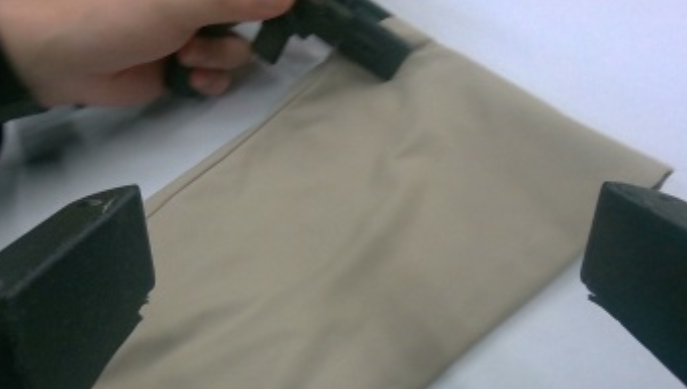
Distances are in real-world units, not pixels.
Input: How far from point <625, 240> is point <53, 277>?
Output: 0.094 m
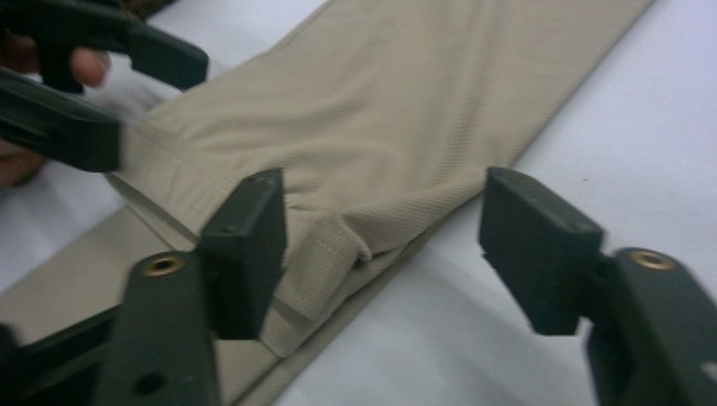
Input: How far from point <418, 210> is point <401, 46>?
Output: 0.116 m
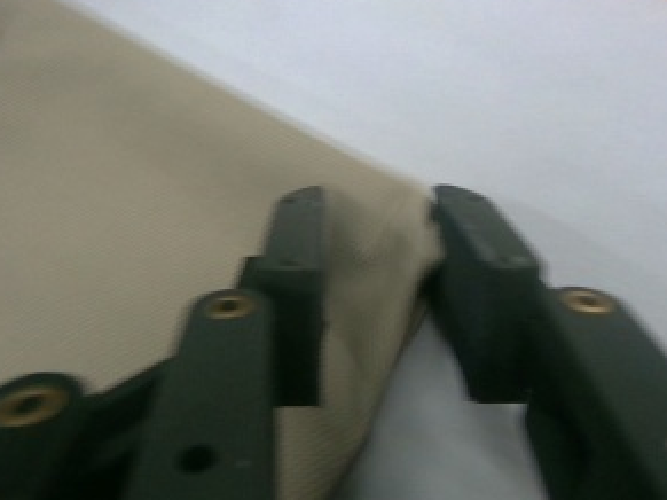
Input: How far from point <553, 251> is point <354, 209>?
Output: 0.046 m
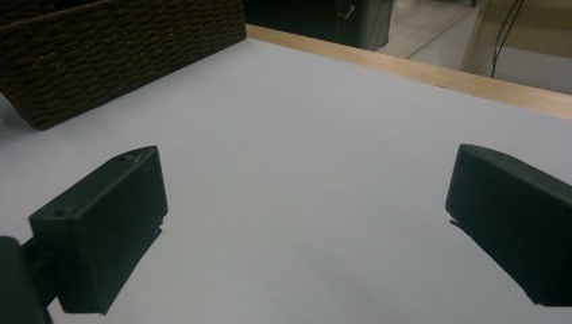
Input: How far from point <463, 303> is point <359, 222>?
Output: 0.085 m
